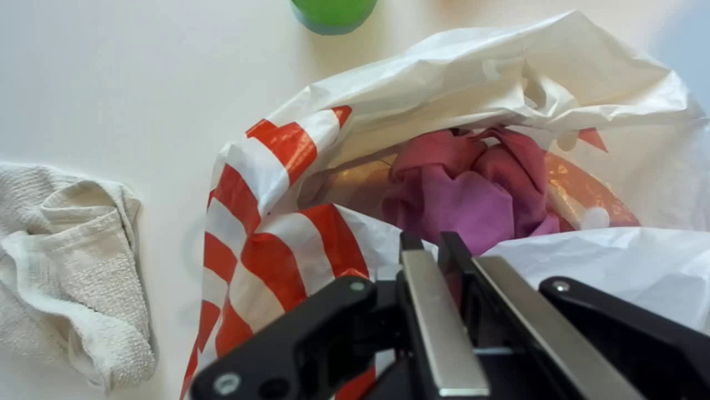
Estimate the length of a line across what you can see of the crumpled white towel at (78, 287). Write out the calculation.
Physical span ~ 18.1 cm
Edges: (78, 176), (78, 373)
Apparent span = 373 - 176 = 197 px
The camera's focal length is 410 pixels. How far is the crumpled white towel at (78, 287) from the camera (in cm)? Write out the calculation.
Distance from the camera = focal length * physical span / apparent span = 410 * 18.1 / 197 = 37.7 cm
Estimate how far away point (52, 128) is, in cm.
41.1
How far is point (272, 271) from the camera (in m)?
0.218
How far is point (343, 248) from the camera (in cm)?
23.2
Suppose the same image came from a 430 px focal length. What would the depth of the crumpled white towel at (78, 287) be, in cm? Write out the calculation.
Distance from the camera = focal length * physical span / apparent span = 430 * 18.1 / 197 = 39.5 cm
